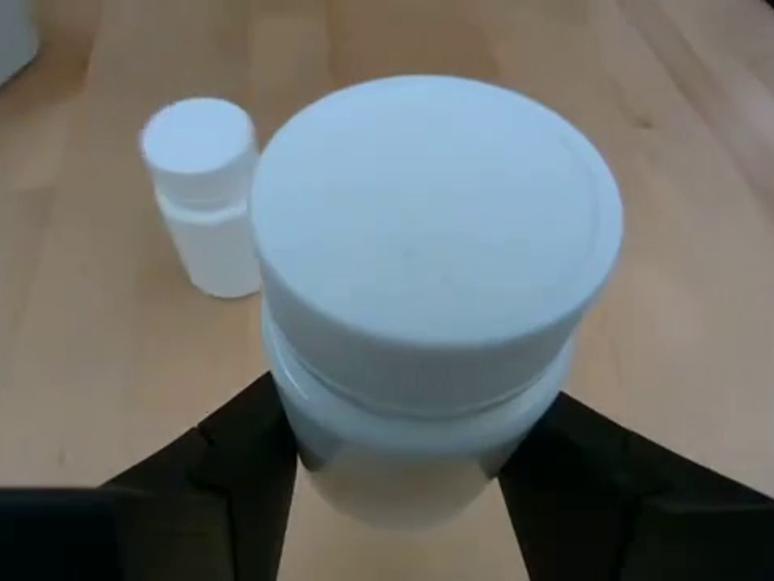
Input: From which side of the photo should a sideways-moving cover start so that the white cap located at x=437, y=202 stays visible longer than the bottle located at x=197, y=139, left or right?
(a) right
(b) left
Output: b
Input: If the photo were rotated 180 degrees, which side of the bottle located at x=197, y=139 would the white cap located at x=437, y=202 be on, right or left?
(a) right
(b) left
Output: b
